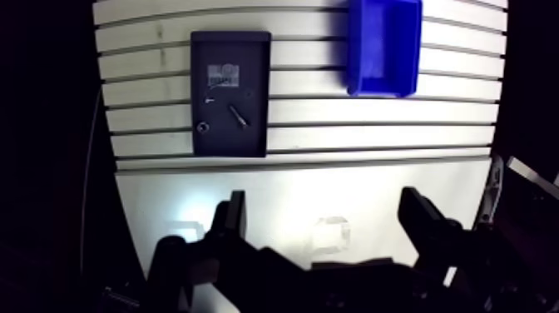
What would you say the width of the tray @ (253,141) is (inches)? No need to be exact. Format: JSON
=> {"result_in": 5}
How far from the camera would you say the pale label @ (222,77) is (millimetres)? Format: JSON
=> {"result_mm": 511}
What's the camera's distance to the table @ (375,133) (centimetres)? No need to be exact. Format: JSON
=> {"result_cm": 57}
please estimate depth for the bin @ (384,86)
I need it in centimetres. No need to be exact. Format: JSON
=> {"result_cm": 51}
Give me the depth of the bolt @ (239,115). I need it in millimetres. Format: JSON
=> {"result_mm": 531}
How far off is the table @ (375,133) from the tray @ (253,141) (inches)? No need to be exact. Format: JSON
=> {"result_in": 9}
